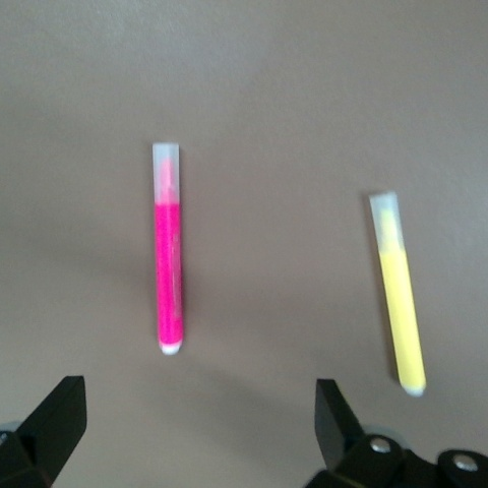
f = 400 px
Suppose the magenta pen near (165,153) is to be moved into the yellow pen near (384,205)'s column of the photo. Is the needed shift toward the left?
no
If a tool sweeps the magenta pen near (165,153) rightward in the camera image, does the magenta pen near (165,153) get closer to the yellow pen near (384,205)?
yes
